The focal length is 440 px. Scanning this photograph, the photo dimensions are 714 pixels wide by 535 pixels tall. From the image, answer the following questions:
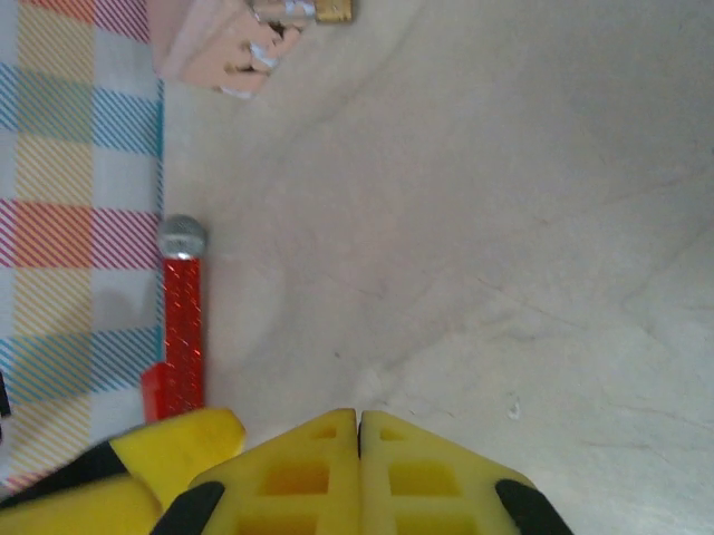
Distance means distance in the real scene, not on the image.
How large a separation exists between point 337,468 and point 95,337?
2.147 feet

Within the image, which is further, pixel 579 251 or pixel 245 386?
pixel 245 386

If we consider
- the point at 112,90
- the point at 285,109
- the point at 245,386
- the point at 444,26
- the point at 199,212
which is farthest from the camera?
the point at 112,90

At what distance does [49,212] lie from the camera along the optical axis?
1.915 ft

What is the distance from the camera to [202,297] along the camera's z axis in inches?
19.67

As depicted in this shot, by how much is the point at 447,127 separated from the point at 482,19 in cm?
5.7

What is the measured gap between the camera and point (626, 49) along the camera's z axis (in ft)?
0.589

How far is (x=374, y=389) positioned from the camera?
0.947 ft

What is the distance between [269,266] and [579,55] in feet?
0.915

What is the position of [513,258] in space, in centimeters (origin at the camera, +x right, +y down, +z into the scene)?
(8.0, -0.5, 21.6)

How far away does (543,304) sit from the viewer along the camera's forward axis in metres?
0.205

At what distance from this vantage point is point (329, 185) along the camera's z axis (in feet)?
1.071

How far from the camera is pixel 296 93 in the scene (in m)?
0.362

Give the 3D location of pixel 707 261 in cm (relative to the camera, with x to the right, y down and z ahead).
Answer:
(13.0, -0.3, 15.9)

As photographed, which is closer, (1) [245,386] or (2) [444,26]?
(2) [444,26]

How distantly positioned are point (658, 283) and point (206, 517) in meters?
0.182

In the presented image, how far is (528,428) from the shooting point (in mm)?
209
